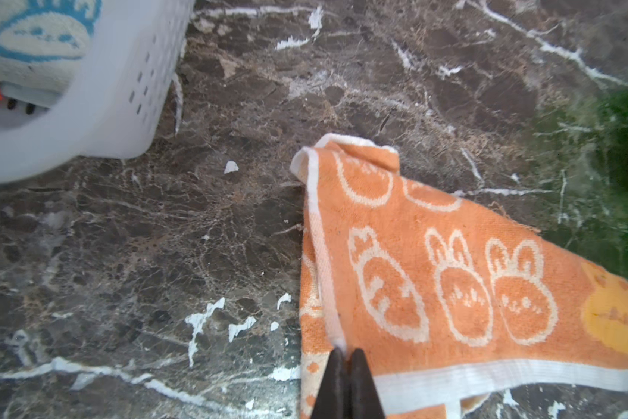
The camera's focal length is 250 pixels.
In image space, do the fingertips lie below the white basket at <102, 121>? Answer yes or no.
Yes

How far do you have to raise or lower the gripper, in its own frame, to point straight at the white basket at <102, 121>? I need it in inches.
Up: 3.1 in

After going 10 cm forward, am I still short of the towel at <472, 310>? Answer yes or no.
No

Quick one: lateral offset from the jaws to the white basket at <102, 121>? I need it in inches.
Left: 3.2 in

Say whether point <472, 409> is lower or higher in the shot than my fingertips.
Lower

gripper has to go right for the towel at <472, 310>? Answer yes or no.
Yes

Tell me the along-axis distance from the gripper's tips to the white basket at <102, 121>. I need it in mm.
30 mm

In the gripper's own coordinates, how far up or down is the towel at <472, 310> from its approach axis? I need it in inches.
Down: 1.0 in

